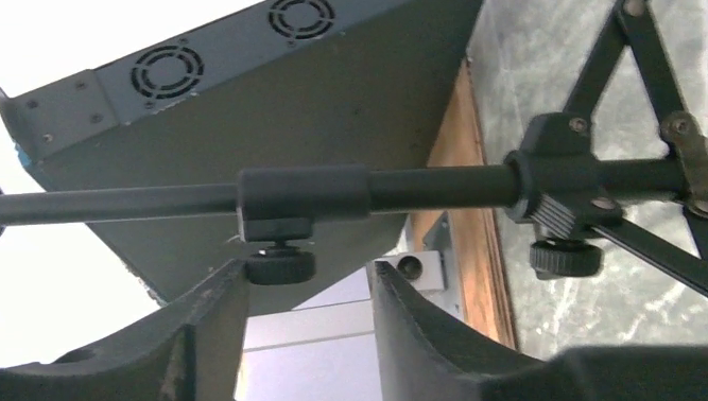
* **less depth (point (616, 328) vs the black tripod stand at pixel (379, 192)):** The black tripod stand at pixel (379, 192).
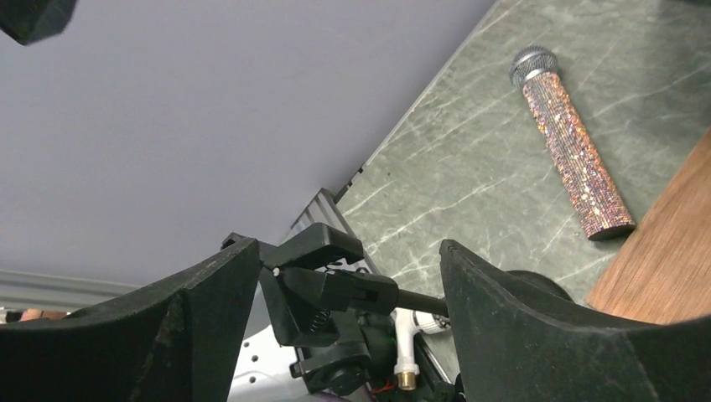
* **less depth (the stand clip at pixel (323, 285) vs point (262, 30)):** The stand clip at pixel (323, 285).
